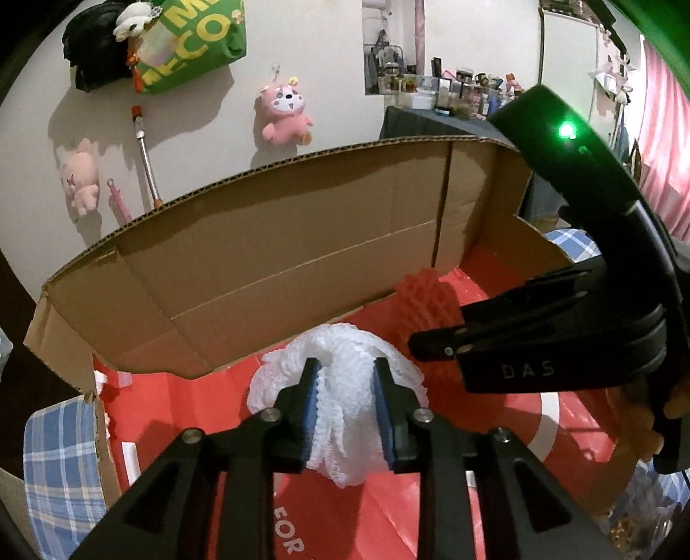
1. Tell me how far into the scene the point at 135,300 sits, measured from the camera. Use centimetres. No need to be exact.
approx. 12 cm
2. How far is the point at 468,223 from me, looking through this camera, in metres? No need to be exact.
approx. 0.22 m
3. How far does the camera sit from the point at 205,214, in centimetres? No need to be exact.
approx. 11 cm
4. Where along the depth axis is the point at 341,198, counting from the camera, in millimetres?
approx. 146 mm
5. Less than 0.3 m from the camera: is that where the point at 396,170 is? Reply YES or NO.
YES
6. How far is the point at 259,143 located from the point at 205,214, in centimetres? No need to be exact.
approx. 89 cm
